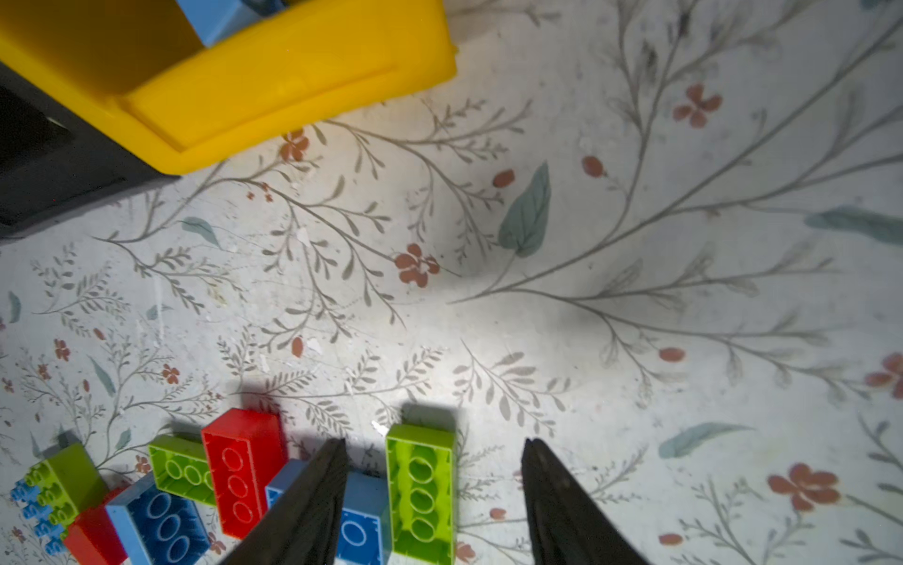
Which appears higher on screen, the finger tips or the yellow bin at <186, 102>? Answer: the yellow bin at <186, 102>
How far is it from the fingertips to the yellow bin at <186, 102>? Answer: approx. 13.4 cm
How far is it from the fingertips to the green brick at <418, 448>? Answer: approx. 6.2 cm
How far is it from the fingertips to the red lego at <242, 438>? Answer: approx. 12.0 cm
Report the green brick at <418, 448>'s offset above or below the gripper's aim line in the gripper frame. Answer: 4.7 cm down
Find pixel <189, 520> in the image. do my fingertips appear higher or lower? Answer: higher
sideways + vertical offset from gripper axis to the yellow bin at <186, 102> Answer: 8.4 cm left, 8.9 cm up
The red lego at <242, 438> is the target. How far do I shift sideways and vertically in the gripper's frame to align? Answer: 9.9 cm left, 5.1 cm down
